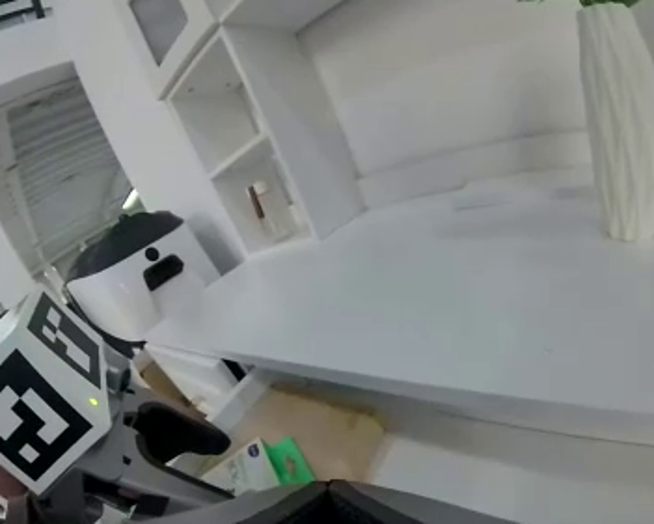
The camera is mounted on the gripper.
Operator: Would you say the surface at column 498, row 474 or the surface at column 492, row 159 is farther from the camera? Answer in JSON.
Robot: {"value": "surface at column 492, row 159"}
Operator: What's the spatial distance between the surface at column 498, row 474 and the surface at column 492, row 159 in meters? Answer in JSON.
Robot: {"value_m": 0.599}
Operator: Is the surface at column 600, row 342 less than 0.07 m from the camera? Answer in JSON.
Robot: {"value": false}
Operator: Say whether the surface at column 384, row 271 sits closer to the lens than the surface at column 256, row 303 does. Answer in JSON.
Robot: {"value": true}
